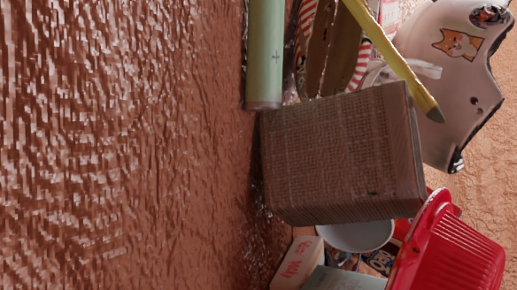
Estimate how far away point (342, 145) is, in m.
0.573
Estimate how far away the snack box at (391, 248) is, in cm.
90.9
